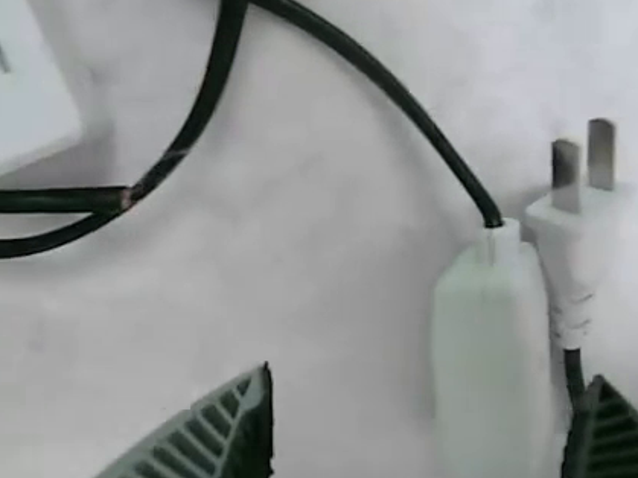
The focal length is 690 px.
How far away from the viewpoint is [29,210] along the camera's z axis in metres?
0.140

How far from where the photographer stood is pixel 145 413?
167 millimetres

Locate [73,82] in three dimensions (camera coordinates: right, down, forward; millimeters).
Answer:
(-45, -29, 127)

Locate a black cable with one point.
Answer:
[343,46]

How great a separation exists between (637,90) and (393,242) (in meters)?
0.056

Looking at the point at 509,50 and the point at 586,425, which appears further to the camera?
the point at 509,50

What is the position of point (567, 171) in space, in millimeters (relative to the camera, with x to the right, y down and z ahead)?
(51, -14, 144)

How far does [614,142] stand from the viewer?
0.467ft

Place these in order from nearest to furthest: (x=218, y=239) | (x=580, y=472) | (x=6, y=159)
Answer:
(x=580, y=472) < (x=6, y=159) < (x=218, y=239)

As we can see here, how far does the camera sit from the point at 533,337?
0.460 feet

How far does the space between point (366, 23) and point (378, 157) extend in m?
0.026

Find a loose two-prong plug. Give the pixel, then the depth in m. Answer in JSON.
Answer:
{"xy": [579, 218], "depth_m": 0.143}

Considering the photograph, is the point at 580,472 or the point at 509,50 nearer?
the point at 580,472

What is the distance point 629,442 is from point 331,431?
0.080 meters

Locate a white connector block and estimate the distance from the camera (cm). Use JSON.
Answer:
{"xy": [488, 356], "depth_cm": 14.2}

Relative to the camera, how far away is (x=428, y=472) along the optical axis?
0.579ft

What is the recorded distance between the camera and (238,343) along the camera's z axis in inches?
6.27

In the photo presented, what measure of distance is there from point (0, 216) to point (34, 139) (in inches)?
1.10

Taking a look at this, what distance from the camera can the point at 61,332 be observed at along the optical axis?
15.7 centimetres

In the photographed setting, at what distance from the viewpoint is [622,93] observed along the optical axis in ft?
0.454
